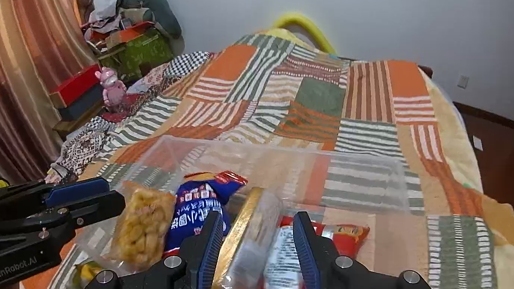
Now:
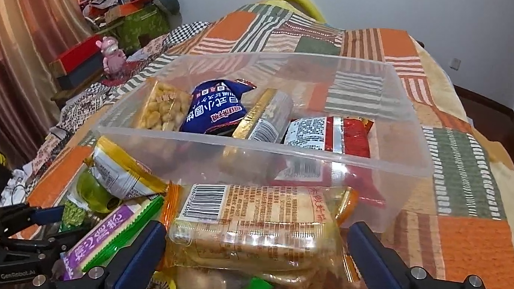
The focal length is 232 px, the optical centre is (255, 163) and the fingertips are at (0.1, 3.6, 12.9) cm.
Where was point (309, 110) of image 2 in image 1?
[304, 203]
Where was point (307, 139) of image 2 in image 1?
[286, 267]
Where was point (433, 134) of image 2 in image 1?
[438, 226]
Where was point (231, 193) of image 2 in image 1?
out of view
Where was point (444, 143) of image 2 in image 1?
[449, 237]
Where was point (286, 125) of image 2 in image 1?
[274, 234]
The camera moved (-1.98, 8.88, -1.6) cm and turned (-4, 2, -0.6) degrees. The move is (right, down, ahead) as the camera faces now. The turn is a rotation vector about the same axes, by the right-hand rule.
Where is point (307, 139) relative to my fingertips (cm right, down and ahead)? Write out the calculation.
In image 1: (286, 267)
Lens distortion: too large to triangulate
Estimated depth: about 18.4 cm
Right of the camera = (x - centre x) * depth / focal length = (307 - 255) * 18.4 / 232 = 4.1 cm
Down from the camera = (y - centre y) * depth / focal length = (139 - 163) * 18.4 / 232 = -1.9 cm
From the fingertips = (right, down, depth) - fingertips = (4.1, -1.9, 18.4) - (0.1, 3.6, 12.9) = (4.0, -5.5, 5.5) cm
Is that point where the fingertips would close? no
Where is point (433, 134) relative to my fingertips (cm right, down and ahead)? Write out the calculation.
In image 1: (438, 226)
Lens distortion: too large to triangulate
Estimated depth: about 20.8 cm
Right of the camera: about 20.7 cm
Down from the camera: about -3.3 cm
From the fingertips = (right, down, depth) - fingertips = (20.7, -3.3, 20.8) - (0.1, 3.6, 12.9) = (20.6, -6.9, 7.9) cm
Is that point where the fingertips would close? no
